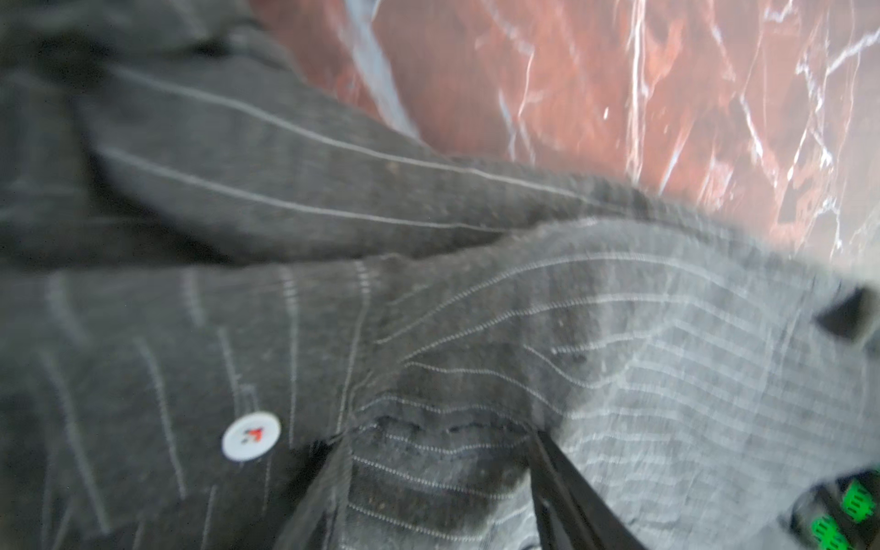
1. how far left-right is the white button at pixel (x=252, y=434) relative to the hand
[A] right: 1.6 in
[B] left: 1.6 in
B
